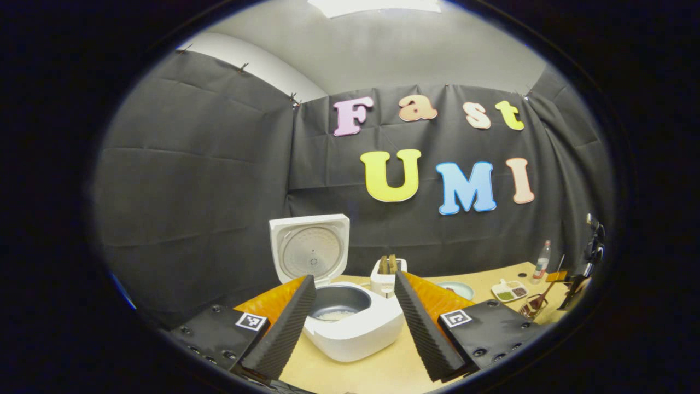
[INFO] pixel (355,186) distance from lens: 40.5 in
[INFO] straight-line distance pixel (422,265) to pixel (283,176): 43.6 in
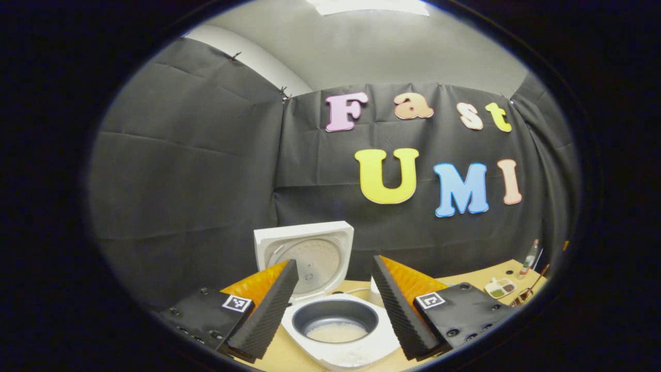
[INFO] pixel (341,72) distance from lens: 82.3 in
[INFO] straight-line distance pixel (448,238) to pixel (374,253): 16.7 in
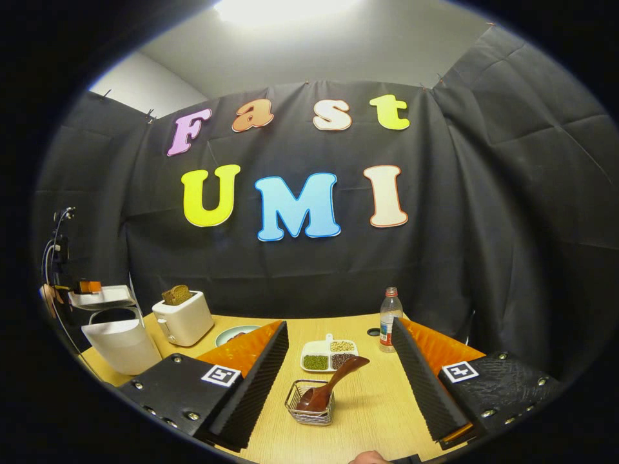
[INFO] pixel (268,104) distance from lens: 35.9 in
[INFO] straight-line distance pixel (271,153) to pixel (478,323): 47.4 in
